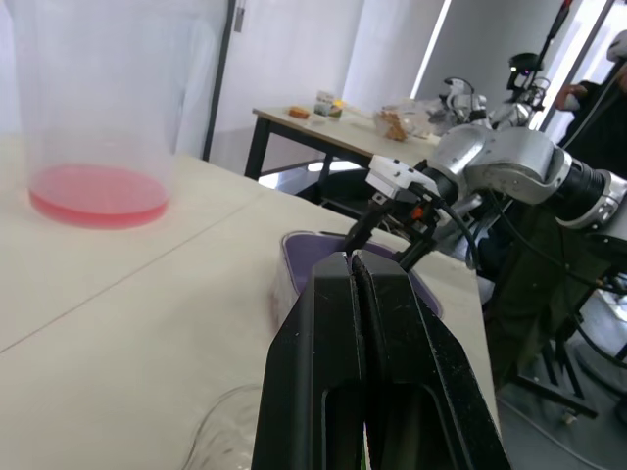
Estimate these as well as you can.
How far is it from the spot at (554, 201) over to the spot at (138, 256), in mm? My estimate is 438 mm.
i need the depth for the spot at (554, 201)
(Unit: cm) It's roughly 37.2 cm from the lens.
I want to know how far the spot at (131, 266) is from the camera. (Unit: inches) 16.0 in or so.
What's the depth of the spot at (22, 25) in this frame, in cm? The spot at (22, 25) sits about 36.9 cm away.
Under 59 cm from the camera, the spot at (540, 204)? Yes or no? yes
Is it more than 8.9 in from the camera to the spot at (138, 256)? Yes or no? yes
